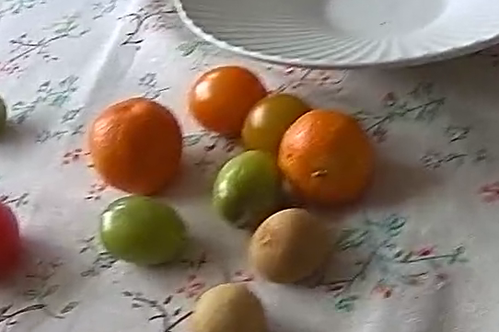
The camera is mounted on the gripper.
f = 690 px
width of the green fruit seen at (146, 232) in scene:
0.035 m.
distance from the green fruit seen at (146, 232) to the small tan fruit seen at (227, 324):
0.057 m.
